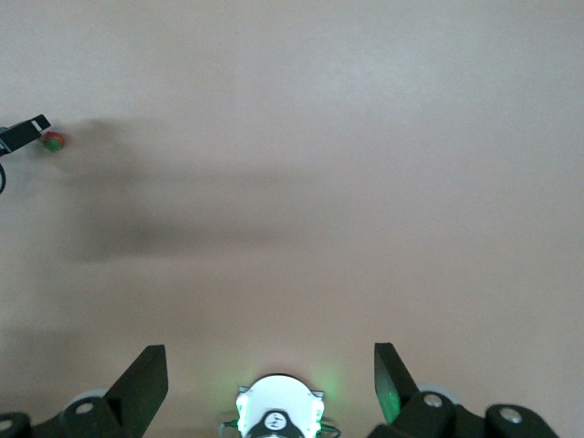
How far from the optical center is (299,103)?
603 mm

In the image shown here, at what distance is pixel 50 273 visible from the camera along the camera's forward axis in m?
0.723

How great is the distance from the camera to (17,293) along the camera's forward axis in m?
0.739

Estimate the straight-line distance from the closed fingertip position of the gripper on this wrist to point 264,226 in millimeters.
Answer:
511

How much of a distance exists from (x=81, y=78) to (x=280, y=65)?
0.349 m

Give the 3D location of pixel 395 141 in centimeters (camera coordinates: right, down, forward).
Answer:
(17.6, -13.7, 61.3)

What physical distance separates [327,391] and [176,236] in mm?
466

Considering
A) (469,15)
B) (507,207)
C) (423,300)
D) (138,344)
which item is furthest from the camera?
(138,344)

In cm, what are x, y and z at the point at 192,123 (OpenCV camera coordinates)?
(-18.1, -17.1, 62.2)

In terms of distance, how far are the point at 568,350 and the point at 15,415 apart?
91.0cm

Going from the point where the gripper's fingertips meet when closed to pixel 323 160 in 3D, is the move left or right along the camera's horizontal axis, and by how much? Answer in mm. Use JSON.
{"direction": "right", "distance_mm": 63}

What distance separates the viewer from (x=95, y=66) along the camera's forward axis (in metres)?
0.603

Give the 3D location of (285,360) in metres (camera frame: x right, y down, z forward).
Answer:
(-0.020, 0.301, 0.755)

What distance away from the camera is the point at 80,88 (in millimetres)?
615

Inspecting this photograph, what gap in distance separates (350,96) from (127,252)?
0.520m

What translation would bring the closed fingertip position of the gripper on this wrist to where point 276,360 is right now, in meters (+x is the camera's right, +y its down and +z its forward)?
(-0.026, 0.242, 0.592)

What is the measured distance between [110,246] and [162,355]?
632 millimetres

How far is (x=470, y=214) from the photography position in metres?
0.643

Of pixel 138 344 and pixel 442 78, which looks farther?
pixel 138 344

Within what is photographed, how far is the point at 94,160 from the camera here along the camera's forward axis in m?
0.650

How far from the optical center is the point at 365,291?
0.697 m

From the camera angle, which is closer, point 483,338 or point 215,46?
point 215,46

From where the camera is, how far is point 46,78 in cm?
61.3

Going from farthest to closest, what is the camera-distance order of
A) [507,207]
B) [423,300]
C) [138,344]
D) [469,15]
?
[138,344]
[423,300]
[507,207]
[469,15]

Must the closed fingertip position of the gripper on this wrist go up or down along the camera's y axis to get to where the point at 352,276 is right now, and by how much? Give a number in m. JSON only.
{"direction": "down", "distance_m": 0.049}

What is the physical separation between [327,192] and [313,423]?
46.3cm
